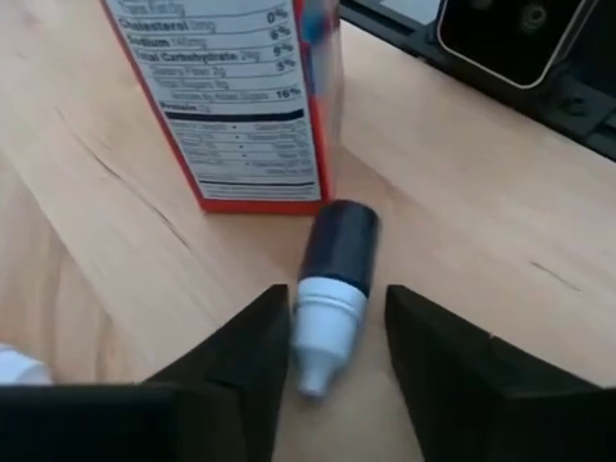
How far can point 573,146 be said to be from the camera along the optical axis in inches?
5.20

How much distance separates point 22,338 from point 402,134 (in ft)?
0.411

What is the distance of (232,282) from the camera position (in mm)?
112

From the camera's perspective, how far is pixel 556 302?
4.15 inches

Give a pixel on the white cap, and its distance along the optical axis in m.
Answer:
(324,326), 0.088 m

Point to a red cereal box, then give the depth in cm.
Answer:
(229, 104), 8.5 cm

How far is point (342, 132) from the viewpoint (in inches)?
5.50

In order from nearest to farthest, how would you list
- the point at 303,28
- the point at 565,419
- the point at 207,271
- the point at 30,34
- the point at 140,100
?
the point at 565,419, the point at 303,28, the point at 207,271, the point at 140,100, the point at 30,34

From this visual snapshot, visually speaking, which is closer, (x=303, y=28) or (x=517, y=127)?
(x=303, y=28)

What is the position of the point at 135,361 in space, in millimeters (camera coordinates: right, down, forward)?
(-43, 33, 103)

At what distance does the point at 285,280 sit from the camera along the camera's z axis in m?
0.110

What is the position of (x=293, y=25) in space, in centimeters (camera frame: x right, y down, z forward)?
(-0.3, -3.5, 7.1)

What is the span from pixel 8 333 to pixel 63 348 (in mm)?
18

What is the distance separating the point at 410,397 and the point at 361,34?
14.3 centimetres

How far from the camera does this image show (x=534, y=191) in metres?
0.124

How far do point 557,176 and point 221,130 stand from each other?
101 mm

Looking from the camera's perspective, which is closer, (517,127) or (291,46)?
(291,46)

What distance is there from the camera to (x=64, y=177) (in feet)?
0.458

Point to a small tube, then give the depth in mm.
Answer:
(334, 289), 92 mm

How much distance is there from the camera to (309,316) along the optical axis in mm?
90
